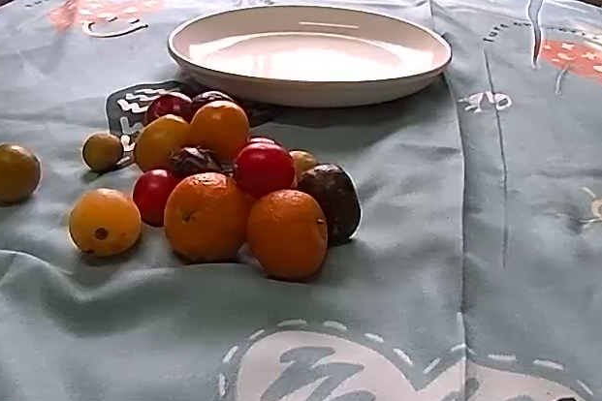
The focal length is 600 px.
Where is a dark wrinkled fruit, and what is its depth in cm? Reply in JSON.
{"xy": [328, 184], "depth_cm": 30.5}
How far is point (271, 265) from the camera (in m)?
0.29
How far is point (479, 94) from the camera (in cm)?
47.5
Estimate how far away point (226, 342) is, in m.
0.25
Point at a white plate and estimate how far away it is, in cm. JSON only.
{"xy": [296, 57], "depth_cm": 54.5}
